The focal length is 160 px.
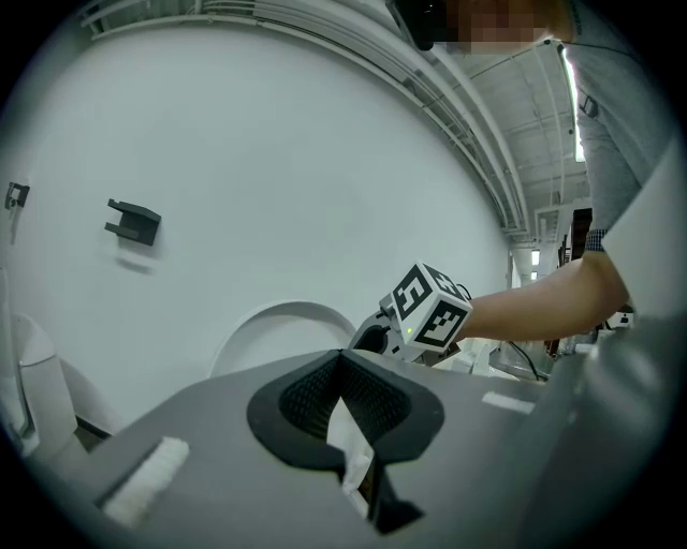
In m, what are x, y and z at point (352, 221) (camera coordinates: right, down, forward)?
(0.045, -0.210, 0.645)

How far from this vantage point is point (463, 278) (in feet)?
3.807

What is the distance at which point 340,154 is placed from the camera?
2.037 ft

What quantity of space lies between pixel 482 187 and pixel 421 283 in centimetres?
252.7

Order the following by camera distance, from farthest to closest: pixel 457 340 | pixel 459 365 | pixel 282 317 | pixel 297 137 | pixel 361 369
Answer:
pixel 459 365 > pixel 297 137 > pixel 282 317 > pixel 457 340 > pixel 361 369

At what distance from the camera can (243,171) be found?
1.455ft

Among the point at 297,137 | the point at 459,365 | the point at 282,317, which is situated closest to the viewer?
the point at 282,317

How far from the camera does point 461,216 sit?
3.840 ft

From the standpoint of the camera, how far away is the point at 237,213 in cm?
44.2

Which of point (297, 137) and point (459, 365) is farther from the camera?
point (459, 365)

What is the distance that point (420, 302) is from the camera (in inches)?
6.26

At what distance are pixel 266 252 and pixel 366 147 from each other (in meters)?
0.701

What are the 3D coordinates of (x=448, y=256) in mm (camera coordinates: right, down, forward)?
(750, -112, 1023)

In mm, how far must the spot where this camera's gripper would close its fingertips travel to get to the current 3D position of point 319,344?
262

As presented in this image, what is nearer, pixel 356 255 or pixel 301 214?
pixel 301 214

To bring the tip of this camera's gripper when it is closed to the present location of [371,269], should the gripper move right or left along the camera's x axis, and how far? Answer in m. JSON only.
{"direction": "right", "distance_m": 0.122}

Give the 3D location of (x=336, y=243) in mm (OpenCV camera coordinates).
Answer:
(-19, -109, 609)

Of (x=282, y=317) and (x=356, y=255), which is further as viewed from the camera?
(x=356, y=255)

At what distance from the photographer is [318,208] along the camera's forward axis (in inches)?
22.61

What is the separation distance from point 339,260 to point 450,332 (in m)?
0.491

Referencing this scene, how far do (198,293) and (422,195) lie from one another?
117.6 centimetres

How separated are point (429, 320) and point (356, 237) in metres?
0.543

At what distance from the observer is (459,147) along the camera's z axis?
1.101 metres

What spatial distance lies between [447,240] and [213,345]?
1.366 meters

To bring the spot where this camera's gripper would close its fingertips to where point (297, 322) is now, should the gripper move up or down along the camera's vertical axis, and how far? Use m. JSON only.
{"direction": "down", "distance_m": 0.049}

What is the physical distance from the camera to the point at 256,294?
467 mm

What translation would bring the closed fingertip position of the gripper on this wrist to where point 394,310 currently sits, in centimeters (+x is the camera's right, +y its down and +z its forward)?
(6.4, -0.2, 10.3)
